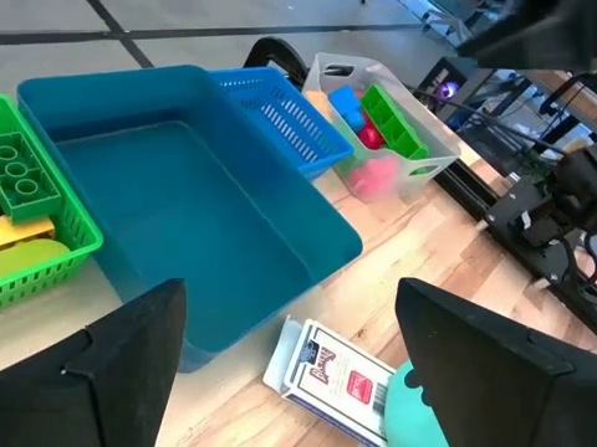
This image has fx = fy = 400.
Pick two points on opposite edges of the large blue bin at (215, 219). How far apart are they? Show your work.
Real span ~ 25.5 cm
Edges: (102, 73), (273, 313)
Span in the image = sqrt((273 - 102)**2 + (313 - 73)**2) = 295 px
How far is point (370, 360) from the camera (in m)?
0.33
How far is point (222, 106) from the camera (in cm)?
41.2
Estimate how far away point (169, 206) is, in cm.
37.4
